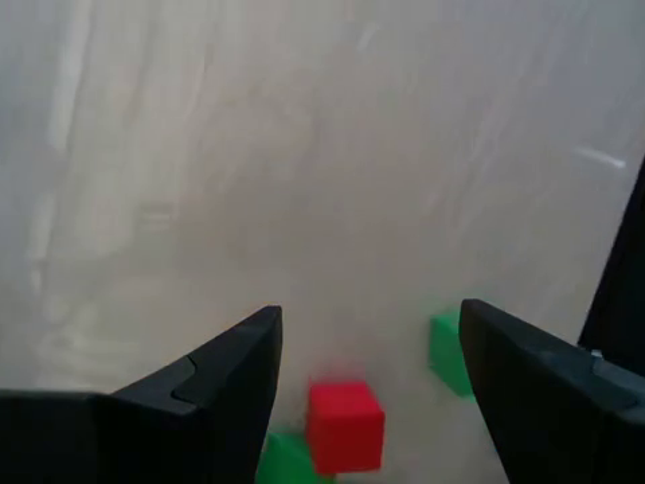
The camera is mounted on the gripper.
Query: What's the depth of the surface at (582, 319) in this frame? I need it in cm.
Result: 23.9 cm
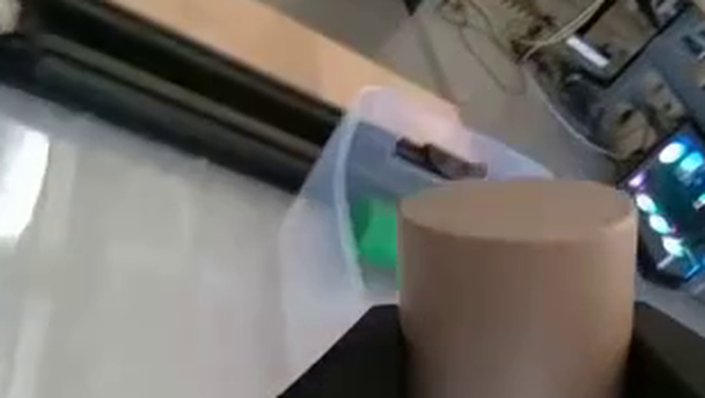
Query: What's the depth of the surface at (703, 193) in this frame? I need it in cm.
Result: 283.7 cm
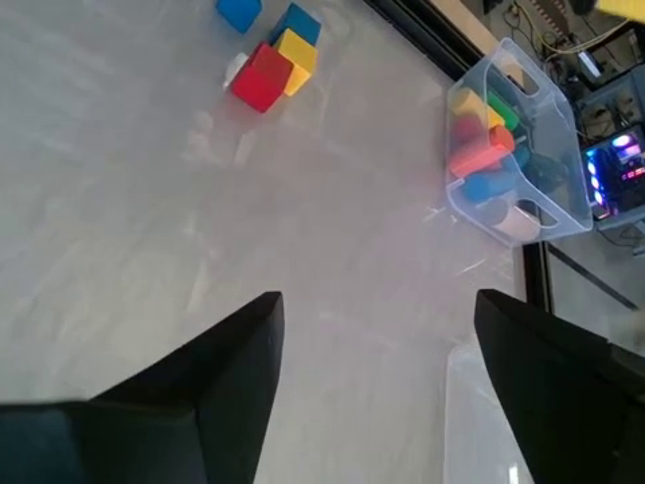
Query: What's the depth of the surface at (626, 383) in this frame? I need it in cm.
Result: 5.9 cm
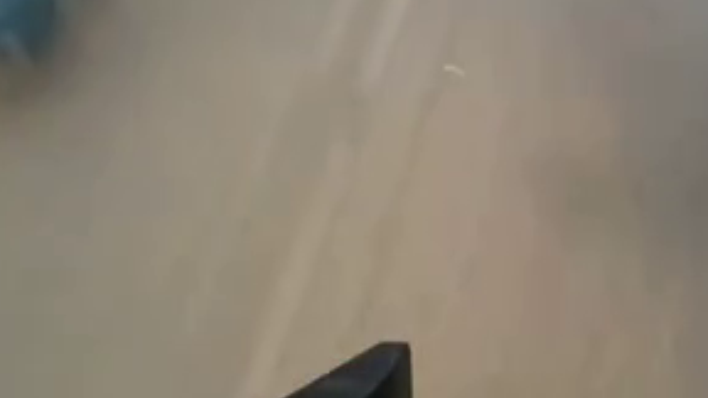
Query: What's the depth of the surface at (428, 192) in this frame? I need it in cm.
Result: 33.3 cm
